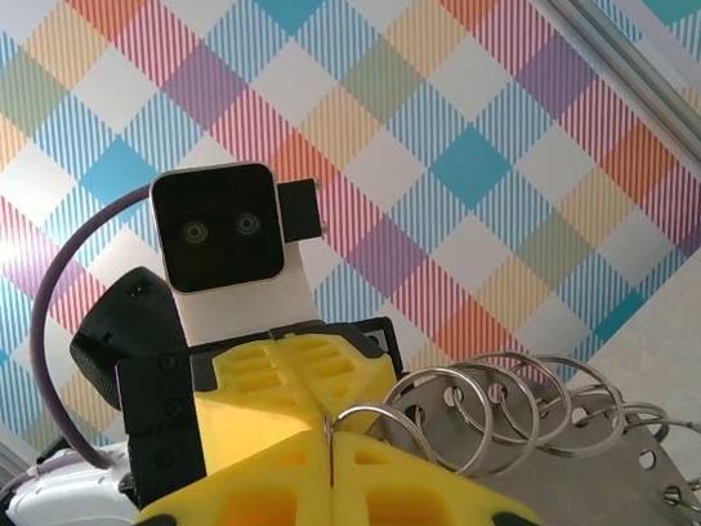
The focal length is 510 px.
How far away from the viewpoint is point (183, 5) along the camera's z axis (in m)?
0.678

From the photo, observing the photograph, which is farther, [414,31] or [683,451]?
[414,31]

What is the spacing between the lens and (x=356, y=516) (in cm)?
6.3

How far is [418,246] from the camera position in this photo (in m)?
0.738

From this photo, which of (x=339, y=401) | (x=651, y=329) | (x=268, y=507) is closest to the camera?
(x=268, y=507)

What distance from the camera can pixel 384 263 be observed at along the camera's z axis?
28.96 inches

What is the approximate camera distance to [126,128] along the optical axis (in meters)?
0.689

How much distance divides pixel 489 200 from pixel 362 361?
652 millimetres

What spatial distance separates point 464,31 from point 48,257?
66.9 cm

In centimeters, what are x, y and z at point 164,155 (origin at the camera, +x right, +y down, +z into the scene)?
(-26.1, -15.1, 69.7)

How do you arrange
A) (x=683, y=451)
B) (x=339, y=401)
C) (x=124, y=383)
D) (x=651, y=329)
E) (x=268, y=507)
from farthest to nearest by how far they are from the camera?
(x=651, y=329), (x=683, y=451), (x=124, y=383), (x=339, y=401), (x=268, y=507)

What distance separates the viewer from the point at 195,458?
0.537ft

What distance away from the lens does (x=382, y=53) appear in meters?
0.708

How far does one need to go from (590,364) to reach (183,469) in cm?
66.1

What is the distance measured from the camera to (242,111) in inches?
27.56

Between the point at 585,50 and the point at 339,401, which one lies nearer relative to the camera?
the point at 339,401

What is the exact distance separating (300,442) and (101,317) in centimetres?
18.1

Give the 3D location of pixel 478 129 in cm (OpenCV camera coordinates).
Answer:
(18.1, -18.9, 72.9)

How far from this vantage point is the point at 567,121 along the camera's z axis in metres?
0.739

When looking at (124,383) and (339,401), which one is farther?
(124,383)

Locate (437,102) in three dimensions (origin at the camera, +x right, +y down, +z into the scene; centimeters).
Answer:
(12.2, -22.6, 72.1)

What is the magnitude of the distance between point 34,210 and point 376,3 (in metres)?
0.561

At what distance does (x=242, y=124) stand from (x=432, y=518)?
0.690 m
